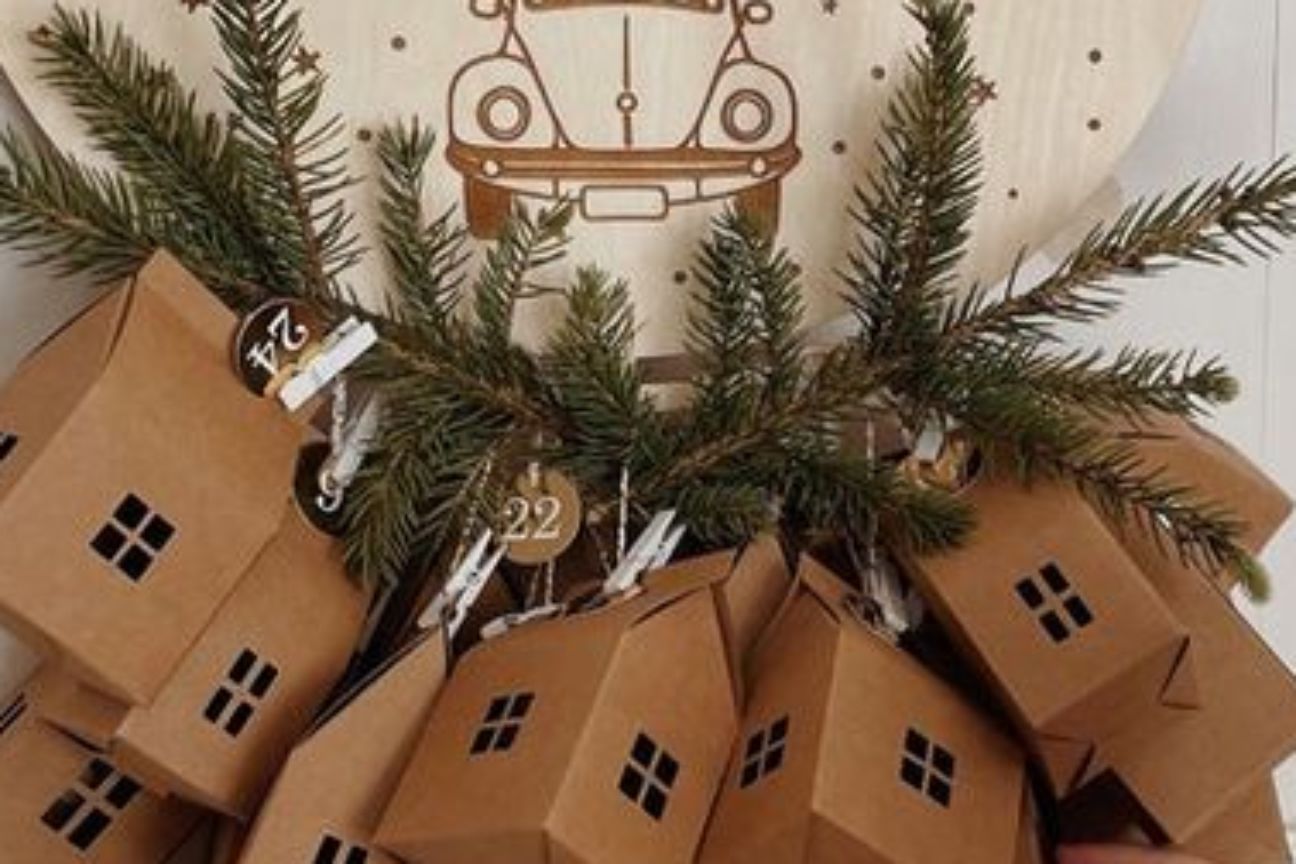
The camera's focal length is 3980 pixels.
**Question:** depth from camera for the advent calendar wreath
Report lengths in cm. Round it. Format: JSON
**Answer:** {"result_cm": 128}

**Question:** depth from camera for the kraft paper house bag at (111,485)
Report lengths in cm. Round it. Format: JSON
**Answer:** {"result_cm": 116}

